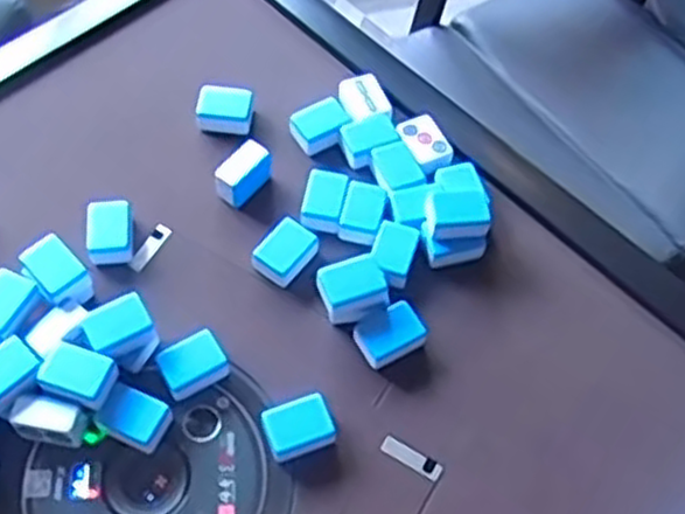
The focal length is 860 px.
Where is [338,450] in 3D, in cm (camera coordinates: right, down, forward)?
(-0.3, 16.1, 71.5)

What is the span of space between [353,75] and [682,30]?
2.328 feet

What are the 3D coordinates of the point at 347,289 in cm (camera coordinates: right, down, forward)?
(0.4, 2.8, 74.9)

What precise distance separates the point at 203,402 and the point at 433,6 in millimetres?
849

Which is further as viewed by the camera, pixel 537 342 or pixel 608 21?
pixel 608 21

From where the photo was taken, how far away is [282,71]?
945 millimetres

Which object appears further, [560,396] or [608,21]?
[608,21]

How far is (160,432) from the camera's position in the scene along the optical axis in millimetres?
696

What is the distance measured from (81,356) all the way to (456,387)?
0.321 metres

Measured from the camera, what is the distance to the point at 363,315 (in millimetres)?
764

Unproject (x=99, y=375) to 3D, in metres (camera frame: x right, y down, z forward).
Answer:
(-0.196, 0.096, 0.687)

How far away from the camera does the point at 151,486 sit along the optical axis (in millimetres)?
702

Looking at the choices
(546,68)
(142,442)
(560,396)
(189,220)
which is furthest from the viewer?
(546,68)

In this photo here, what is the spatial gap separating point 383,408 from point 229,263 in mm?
203

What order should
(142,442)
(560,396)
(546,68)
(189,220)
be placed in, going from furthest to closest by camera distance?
(546,68) > (189,220) > (560,396) > (142,442)

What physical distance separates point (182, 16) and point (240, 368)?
1.494 feet

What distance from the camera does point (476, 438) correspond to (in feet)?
2.392

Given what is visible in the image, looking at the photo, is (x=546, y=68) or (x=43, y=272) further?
(x=546, y=68)

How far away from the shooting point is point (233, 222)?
2.759ft

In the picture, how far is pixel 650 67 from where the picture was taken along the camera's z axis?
1.377m

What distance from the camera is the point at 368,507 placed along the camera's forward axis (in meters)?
0.698

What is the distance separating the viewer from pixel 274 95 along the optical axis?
3.032 ft

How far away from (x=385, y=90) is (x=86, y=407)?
445mm
